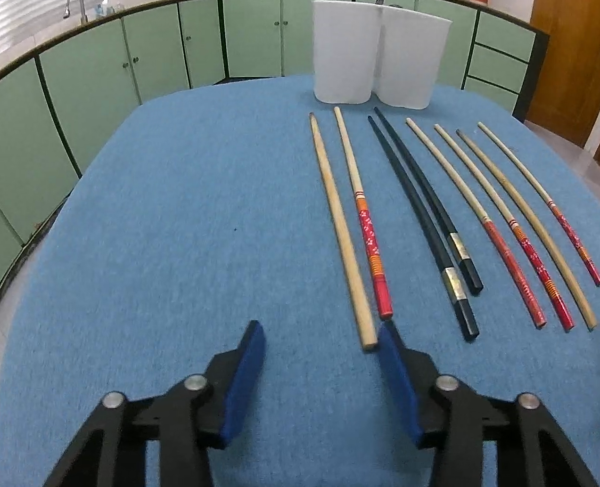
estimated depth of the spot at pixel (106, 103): 41.7 inches.
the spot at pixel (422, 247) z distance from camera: 6.2 inches.
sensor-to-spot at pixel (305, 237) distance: 6.6 inches.
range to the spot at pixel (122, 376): 4.4 inches.
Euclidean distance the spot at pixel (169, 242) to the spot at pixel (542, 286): 9.4 inches.
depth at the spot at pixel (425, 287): 5.5 inches.
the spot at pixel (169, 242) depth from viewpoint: 6.6 inches.
